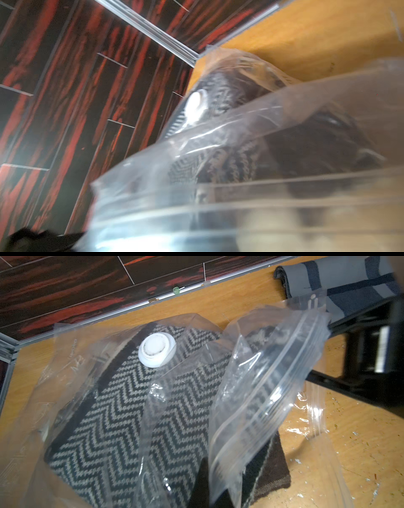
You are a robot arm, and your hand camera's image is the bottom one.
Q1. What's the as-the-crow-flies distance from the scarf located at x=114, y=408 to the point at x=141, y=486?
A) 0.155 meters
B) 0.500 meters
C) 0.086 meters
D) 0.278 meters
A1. C

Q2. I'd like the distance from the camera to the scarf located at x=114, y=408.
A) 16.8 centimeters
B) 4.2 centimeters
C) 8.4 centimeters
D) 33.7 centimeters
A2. A

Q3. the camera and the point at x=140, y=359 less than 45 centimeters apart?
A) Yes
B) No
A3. A

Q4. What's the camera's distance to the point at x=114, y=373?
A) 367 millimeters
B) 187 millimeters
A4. B

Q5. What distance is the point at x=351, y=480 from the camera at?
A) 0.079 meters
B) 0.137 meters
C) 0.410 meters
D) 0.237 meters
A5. D

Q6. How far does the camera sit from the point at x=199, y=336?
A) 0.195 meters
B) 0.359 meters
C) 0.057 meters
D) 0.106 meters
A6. A

